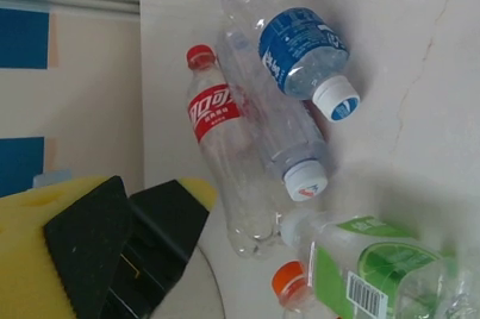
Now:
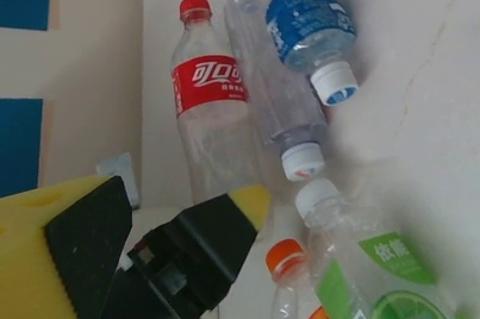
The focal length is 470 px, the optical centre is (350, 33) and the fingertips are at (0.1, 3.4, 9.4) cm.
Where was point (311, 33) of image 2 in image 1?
[304, 54]
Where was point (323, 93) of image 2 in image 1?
[326, 108]
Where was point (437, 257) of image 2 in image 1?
[440, 265]
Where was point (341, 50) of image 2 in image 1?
[335, 69]
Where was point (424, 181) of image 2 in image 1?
[425, 189]
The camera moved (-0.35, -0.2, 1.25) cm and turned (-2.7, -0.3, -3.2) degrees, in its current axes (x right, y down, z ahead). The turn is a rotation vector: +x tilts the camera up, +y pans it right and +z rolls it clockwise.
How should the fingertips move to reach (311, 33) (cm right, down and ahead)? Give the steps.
Match in image 1: (304, 54)
Lens distortion: small
Without the rotation = (304, 54) rotated by (2.7, 0.3, 3.2) degrees = (306, 29)
Parallax in x = 306 − 311 = -5 px, too small to triangulate
Depth by eye ≈ 34.4 cm
Right of the camera = (x − centre x) × depth ÷ focal length = (311 − 350) × 34.4 ÷ 470 = -2.9 cm
Down from the camera = (y − centre y) × depth ÷ focal length = (33 − 33) × 34.4 ÷ 470 = 0.0 cm
Offset = (right, down, depth) − fingertips = (-2.9, 0.0, 34.4) − (0.1, 3.4, 9.4) = (-3.0, -3.4, 25.0) cm
Between the fingers? no
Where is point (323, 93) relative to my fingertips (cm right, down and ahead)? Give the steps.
Match in image 1: (326, 108)
Lens distortion: small
Without the rotation = (326, 108) rotated by (2.7, 0.3, 3.2) degrees = (325, 84)
Parallax in y = 84 − 93 = -9 px, too small to triangulate
Depth by eye ≈ 34.6 cm
Right of the camera = (x − centre x) × depth ÷ focal length = (323 − 350) × 34.6 ÷ 470 = -2.0 cm
Down from the camera = (y − centre y) × depth ÷ focal length = (93 − 33) × 34.6 ÷ 470 = 4.4 cm
Offset = (right, down, depth) − fingertips = (-2.0, 4.4, 34.6) − (0.1, 3.4, 9.4) = (-2.1, 1.0, 25.2) cm
Between the fingers? no
